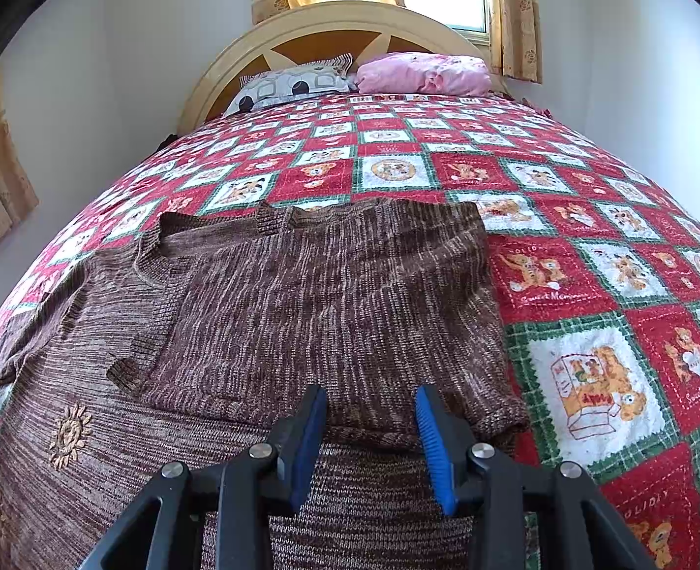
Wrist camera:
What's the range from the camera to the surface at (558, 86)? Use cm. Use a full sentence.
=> The surface at (558, 86) sits 119.3 centimeters from the camera.
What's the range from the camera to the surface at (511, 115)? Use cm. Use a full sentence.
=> The surface at (511, 115) sits 67.1 centimeters from the camera.
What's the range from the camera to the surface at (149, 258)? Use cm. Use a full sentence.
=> The surface at (149, 258) sits 24.8 centimeters from the camera.
